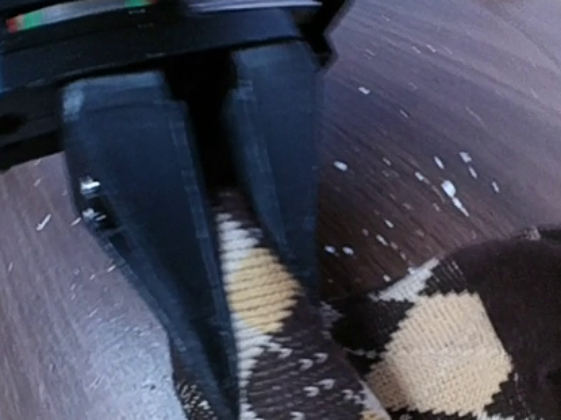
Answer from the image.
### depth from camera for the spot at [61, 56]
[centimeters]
7.7 cm

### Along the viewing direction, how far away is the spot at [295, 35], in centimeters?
9.9 cm

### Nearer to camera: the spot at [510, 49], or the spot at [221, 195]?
The spot at [221, 195]

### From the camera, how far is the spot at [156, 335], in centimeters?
14.5 cm

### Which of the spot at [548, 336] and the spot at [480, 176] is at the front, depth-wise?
The spot at [548, 336]

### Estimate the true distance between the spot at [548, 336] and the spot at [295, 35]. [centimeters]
9.6 cm

